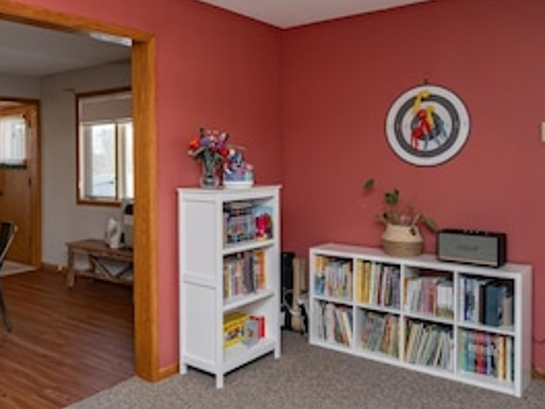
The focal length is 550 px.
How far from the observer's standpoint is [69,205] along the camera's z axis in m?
6.06

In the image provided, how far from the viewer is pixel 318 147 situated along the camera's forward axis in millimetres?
4325

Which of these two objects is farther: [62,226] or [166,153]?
[62,226]

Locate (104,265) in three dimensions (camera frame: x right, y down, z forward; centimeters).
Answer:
(-175, 61, 551)

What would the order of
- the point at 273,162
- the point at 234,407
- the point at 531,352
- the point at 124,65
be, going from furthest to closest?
1. the point at 124,65
2. the point at 273,162
3. the point at 531,352
4. the point at 234,407

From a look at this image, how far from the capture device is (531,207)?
364cm

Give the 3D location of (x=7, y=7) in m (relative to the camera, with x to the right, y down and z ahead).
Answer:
(-1.26, -0.93, 2.36)

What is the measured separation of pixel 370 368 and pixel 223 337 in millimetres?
958

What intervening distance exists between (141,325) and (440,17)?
109 inches

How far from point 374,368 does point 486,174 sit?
1412mm

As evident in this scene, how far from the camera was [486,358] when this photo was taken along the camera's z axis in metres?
3.52

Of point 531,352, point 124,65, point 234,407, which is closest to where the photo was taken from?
point 234,407

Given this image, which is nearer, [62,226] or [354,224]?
[354,224]

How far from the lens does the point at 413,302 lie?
3.72 metres

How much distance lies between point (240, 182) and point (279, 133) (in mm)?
1079

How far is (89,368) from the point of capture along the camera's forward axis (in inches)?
138

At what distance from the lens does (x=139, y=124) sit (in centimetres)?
323

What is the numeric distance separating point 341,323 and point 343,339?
11 centimetres

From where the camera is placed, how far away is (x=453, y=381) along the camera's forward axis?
3566mm

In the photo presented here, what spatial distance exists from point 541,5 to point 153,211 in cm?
262

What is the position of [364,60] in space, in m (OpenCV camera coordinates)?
(0.63, -1.06, 4.06)

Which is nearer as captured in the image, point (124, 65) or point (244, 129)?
point (244, 129)

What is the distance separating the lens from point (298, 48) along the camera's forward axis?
435cm
